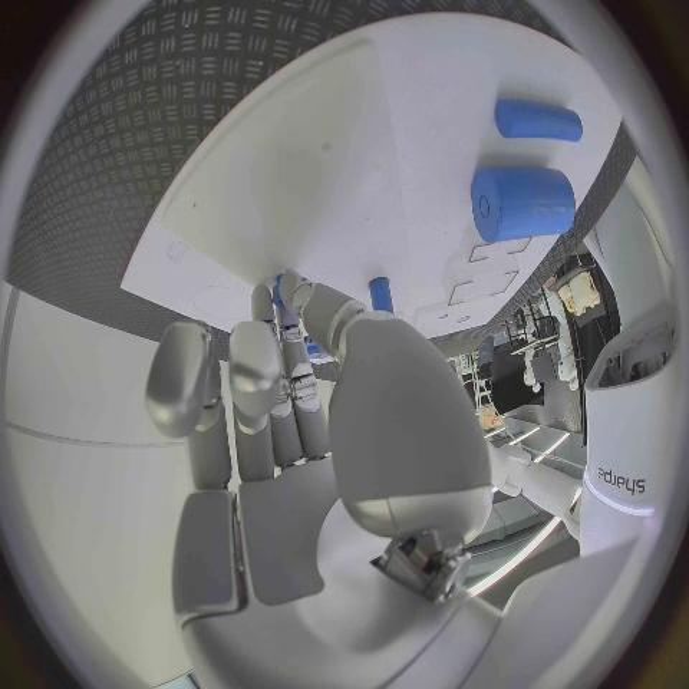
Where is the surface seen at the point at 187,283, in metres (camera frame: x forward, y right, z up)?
(0.134, -0.130, 0.042)

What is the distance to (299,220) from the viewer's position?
3.74 inches

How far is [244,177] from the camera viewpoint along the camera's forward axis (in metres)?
0.069

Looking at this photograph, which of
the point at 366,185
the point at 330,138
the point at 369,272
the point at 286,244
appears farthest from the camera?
the point at 369,272

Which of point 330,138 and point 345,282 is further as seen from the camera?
point 345,282

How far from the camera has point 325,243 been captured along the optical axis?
0.112m

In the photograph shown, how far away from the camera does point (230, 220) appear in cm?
8.6

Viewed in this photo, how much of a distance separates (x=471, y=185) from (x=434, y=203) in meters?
0.025

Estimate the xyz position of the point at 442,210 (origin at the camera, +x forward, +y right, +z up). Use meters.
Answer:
(0.100, 0.066, 0.067)

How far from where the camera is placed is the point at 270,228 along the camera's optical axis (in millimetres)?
96

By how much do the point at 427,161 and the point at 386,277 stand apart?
0.080 m

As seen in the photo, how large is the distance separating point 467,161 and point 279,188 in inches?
3.83

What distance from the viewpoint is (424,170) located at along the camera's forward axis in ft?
0.258

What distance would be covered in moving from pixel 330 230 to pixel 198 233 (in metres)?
0.077

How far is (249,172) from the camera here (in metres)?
0.068

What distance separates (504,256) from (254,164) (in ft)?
0.593

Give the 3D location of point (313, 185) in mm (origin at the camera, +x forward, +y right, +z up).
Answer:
(80, -12, 60)

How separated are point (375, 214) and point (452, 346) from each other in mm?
499

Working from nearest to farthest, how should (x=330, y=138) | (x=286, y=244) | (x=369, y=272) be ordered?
(x=330, y=138), (x=286, y=244), (x=369, y=272)

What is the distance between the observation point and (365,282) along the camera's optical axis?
152mm

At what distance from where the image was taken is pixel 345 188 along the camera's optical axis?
0.272 ft

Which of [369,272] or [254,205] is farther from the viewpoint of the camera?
[369,272]
